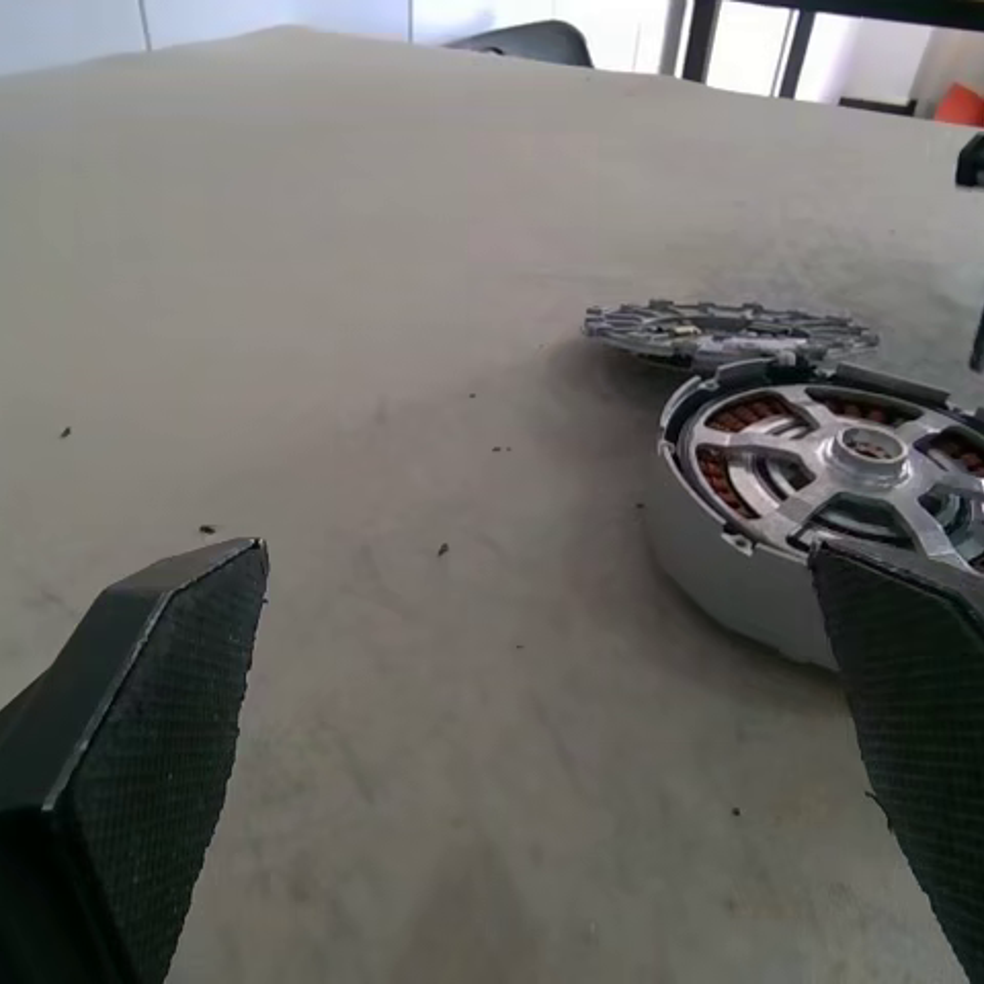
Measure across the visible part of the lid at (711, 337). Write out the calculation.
True span ≈ 9.3 cm
Edges: (585, 331), (875, 345)
Span in pixels = √((875 - 585)² + (345 - 331)²) = 290 px
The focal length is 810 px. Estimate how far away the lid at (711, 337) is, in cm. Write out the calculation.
Depth = focal length · true span / span in pixels = 810 · 9.3 / 290 = 26.0 cm
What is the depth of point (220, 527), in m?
0.189
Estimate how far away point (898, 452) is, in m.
0.175
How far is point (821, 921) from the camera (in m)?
0.123
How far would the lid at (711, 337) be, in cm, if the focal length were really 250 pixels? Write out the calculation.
Depth = focal length · true span / span in pixels = 250 · 9.3 / 290 = 8.0 cm
